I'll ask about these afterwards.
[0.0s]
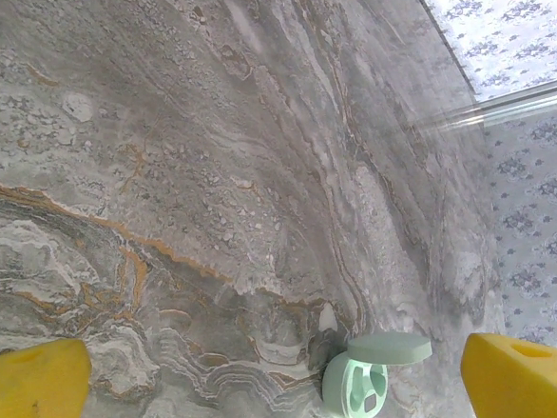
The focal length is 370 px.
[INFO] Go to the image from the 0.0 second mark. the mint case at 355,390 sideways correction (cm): 4.9 to the right
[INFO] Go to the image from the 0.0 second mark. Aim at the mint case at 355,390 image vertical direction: down
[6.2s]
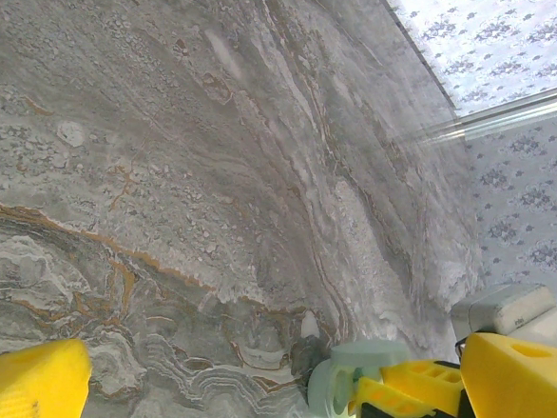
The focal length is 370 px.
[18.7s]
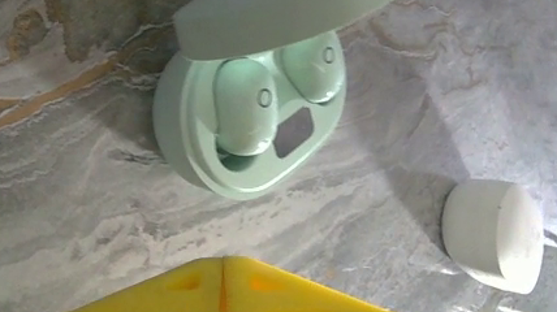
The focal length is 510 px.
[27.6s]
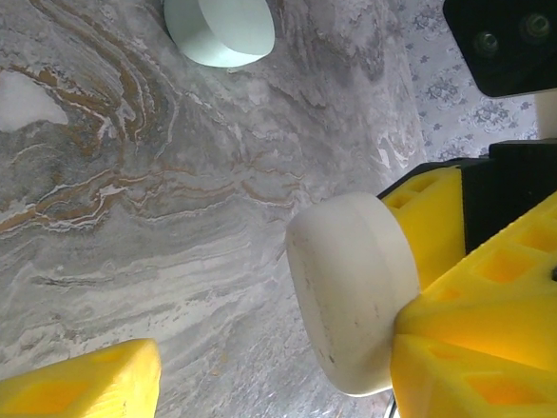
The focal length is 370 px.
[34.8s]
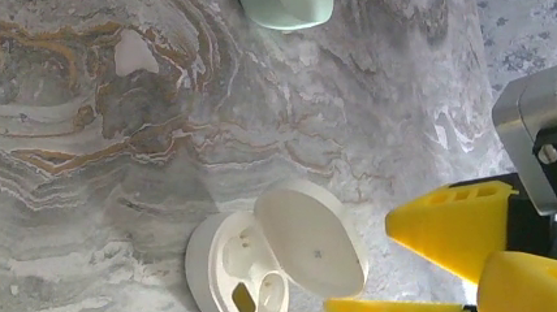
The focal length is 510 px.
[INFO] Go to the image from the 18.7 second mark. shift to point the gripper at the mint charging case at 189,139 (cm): 0.7 to the left and 1.6 up
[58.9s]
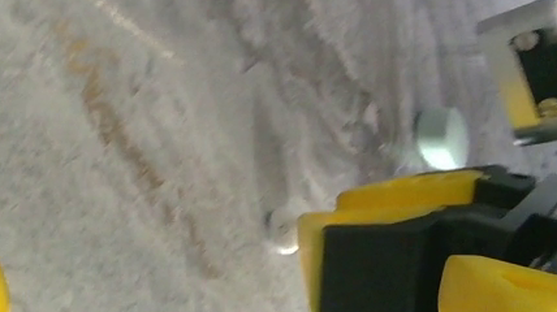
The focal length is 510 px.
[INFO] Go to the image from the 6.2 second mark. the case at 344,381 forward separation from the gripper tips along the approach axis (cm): 9.6
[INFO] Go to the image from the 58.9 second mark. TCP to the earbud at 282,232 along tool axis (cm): 13.0
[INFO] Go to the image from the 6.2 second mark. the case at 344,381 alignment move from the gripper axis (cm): 4.5 to the right and 12.1 down
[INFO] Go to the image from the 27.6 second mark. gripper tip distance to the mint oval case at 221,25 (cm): 13.5
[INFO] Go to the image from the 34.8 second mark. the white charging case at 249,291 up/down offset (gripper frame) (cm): 8.3 down
